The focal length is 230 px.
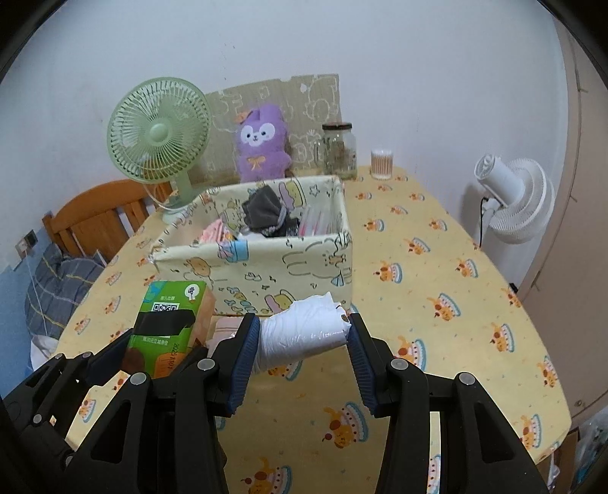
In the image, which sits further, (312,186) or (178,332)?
(312,186)

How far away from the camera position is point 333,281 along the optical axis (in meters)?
0.204

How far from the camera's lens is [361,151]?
0.608 meters

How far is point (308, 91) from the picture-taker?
1.660ft

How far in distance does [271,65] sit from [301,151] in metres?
0.271

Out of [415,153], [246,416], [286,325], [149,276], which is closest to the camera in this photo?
[286,325]

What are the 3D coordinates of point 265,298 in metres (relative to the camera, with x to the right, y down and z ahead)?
(-0.035, 0.037, 0.223)

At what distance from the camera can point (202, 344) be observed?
126mm

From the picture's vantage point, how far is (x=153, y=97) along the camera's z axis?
28.5 centimetres

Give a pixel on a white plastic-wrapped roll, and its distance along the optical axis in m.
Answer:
[304,331], 0.111 m

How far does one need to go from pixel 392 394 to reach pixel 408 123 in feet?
2.320

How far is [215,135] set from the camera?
1.895 feet

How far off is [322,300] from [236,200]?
24.3 centimetres

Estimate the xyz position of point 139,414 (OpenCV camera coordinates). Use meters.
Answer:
(-0.049, 0.047, 0.046)

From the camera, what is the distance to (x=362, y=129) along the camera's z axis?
56.8 cm

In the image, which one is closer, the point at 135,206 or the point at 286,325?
the point at 286,325

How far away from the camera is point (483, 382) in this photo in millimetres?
146

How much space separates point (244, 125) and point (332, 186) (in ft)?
1.250
